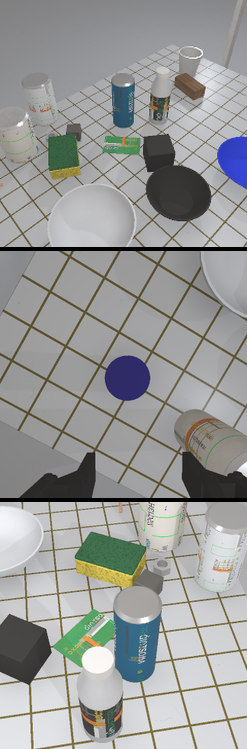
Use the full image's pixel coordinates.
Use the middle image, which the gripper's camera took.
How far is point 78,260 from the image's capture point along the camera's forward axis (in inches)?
10.54

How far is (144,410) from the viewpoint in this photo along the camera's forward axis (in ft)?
0.930

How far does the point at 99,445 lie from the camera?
28.4 cm

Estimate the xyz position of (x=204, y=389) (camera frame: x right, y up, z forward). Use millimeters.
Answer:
(104, -19, 285)

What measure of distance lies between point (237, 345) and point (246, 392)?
0.062 meters

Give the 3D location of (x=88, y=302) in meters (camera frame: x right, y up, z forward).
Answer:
(-0.042, 0.087, 0.272)

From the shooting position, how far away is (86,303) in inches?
10.69

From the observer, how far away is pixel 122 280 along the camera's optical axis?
0.271 m

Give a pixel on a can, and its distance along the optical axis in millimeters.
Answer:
(232, 452), 162 millimeters

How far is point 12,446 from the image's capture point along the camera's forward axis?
1004 mm

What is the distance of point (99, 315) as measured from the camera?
27.3 cm

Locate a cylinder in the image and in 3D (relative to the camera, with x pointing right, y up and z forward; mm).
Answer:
(127, 378), at (4, -4, 221)

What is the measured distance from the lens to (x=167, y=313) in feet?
0.907
